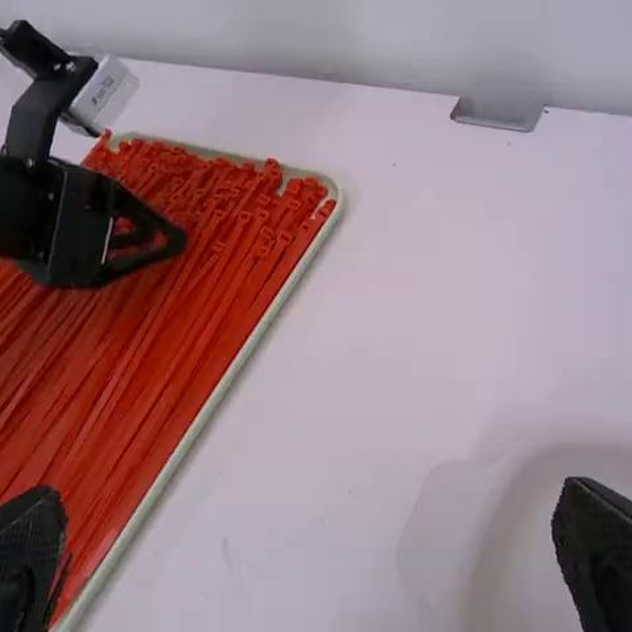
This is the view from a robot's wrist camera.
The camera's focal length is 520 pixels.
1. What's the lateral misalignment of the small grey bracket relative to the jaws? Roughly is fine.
Right by 6 inches
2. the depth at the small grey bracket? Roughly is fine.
About 16 inches
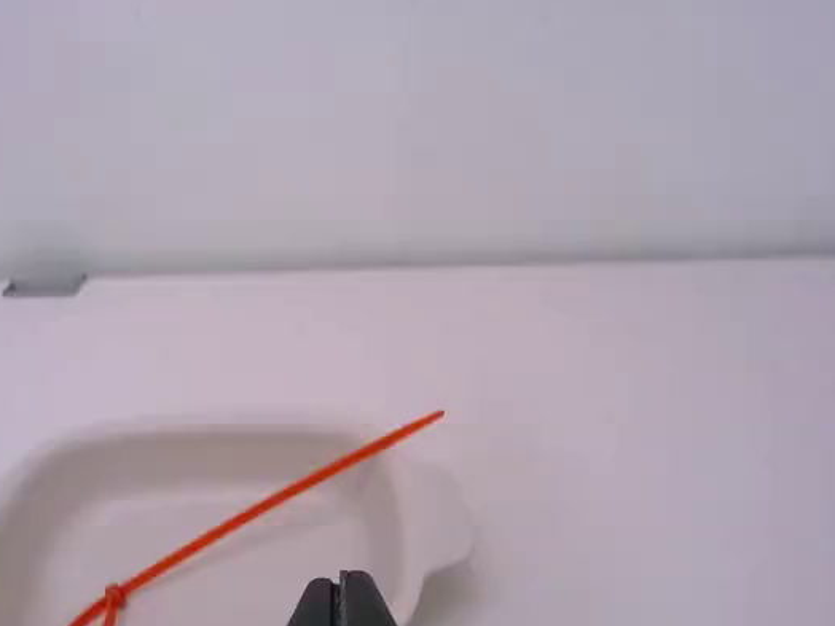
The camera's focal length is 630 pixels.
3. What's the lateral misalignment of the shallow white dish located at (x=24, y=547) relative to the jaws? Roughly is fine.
Left by 6 inches
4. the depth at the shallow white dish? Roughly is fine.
About 11 inches
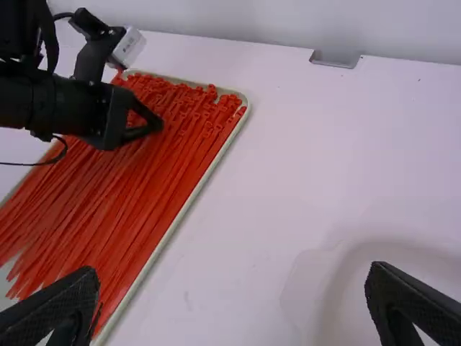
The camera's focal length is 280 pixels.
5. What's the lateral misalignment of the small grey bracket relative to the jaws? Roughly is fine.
Right by 6 inches
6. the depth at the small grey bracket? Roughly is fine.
About 15 inches
